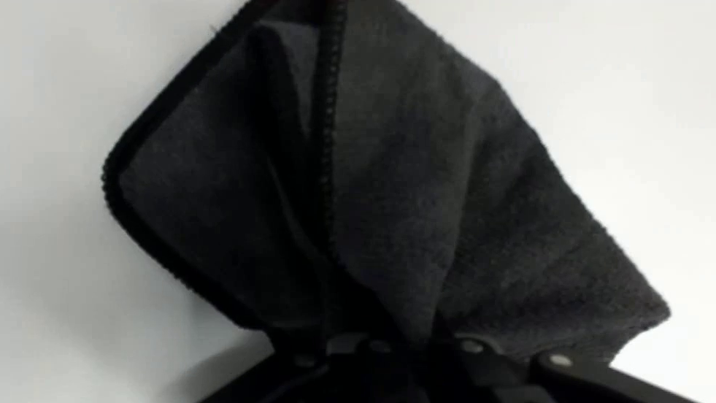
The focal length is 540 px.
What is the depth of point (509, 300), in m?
0.15
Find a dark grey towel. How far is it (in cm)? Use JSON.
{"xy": [334, 181], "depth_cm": 14.0}
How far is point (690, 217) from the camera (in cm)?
18.2
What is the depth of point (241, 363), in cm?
18.6
